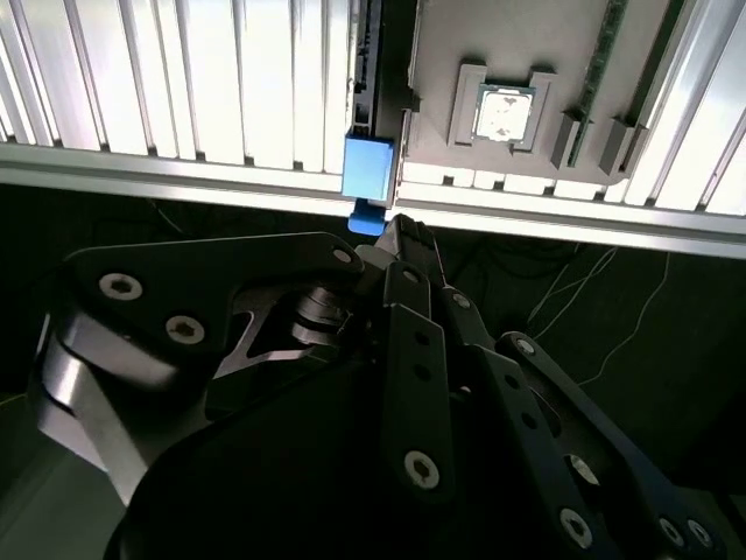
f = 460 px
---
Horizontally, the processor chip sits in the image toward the right.
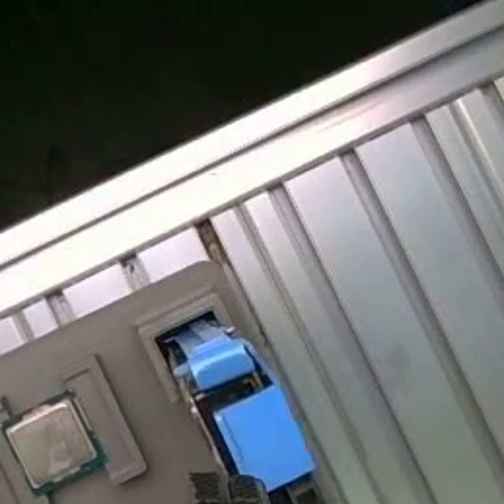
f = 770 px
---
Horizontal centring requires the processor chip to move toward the right.
